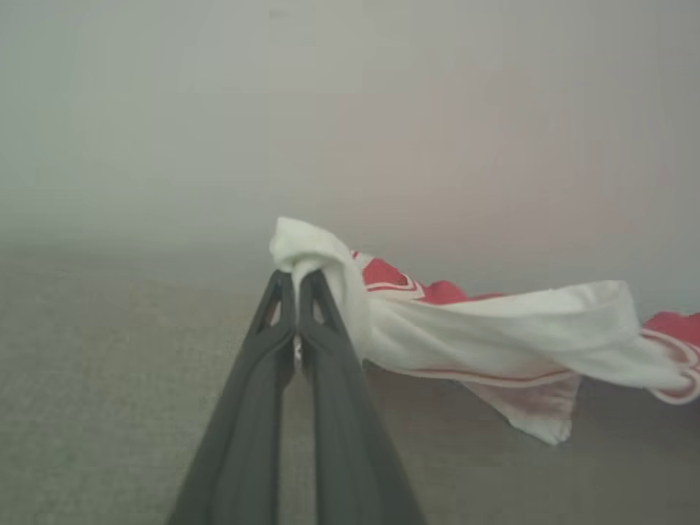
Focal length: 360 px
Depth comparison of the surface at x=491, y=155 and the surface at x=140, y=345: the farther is the surface at x=491, y=155.
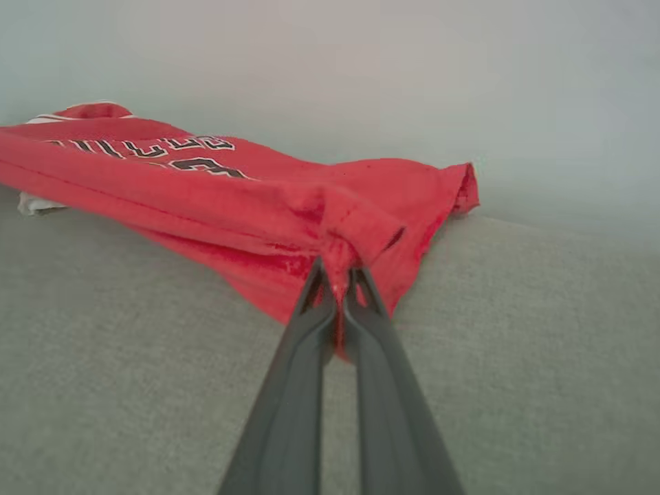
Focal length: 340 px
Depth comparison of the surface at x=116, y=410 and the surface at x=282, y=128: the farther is the surface at x=282, y=128.
